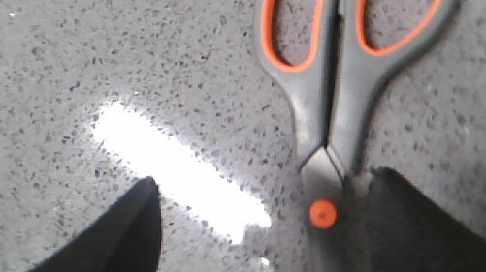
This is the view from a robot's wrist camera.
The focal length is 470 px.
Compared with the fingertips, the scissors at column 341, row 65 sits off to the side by 3.0 cm right.
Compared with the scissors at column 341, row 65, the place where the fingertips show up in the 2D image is lower.
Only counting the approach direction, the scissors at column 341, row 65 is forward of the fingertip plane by 7.7 cm.
